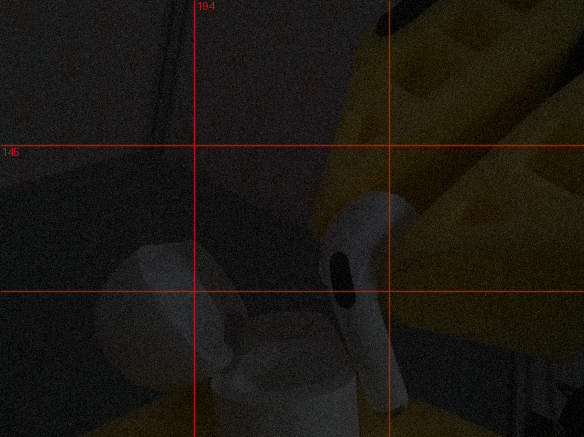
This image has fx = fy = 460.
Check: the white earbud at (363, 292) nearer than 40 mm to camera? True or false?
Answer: false
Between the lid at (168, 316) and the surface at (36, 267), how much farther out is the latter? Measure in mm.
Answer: about 454 mm
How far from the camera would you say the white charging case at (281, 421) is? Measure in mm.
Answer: about 56 mm
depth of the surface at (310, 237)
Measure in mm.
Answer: about 759 mm
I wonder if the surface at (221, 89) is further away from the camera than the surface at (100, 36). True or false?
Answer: true
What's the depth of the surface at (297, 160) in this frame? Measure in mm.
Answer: about 807 mm
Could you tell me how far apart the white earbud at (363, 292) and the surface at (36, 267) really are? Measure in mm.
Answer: about 538 mm
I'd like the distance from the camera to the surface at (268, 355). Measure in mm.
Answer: about 68 mm
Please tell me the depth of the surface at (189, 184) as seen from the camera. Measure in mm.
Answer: about 797 mm
